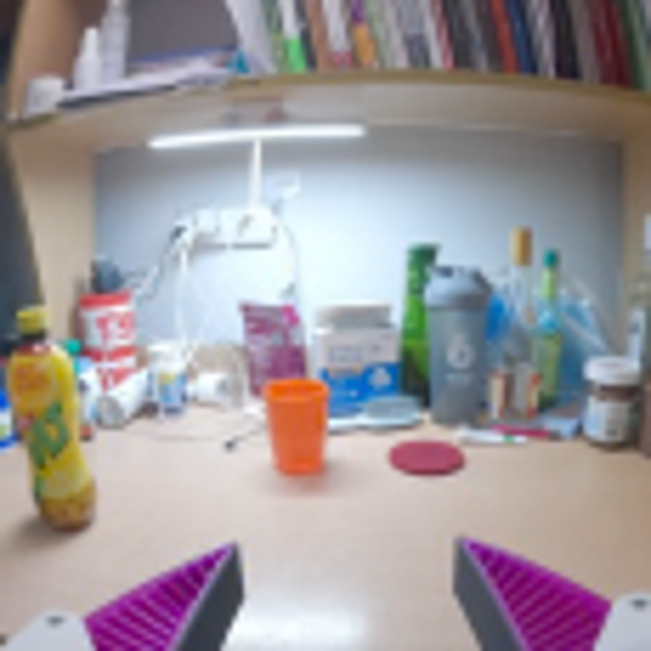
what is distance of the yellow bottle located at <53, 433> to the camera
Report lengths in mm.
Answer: about 384 millimeters
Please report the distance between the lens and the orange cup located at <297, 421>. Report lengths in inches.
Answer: about 21.1 inches
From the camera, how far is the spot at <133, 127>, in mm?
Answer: about 700 millimeters
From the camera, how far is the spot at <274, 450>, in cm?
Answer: about 55.4 centimeters
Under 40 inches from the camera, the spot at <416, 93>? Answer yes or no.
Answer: yes
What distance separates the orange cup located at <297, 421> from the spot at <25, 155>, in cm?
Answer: about 58.9 centimeters
